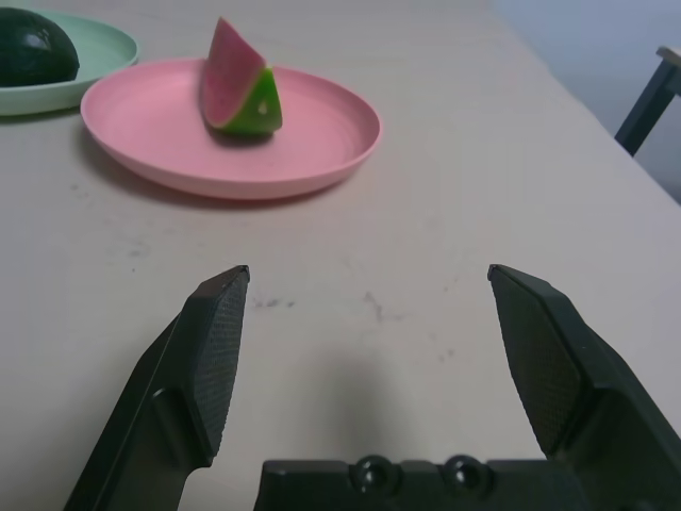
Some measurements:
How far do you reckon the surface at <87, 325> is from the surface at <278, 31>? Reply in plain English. It comes to 0.429 m.
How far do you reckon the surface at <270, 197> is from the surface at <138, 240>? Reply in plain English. It comes to 0.072 m.
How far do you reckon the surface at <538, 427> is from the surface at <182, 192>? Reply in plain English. It comes to 0.211 m.
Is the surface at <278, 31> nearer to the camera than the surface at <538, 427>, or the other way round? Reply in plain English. Should be the surface at <538, 427>.
